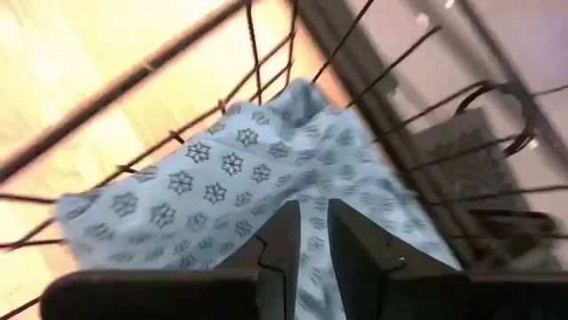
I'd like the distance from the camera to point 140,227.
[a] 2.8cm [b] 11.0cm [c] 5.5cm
[b]
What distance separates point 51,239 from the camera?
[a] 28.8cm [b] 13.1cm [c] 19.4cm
[c]
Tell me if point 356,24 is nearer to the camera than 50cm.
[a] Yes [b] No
[a]
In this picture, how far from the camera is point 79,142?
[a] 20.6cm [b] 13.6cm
[a]
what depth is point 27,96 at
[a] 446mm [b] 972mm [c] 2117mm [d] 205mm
[d]
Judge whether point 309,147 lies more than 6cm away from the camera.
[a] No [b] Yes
[b]
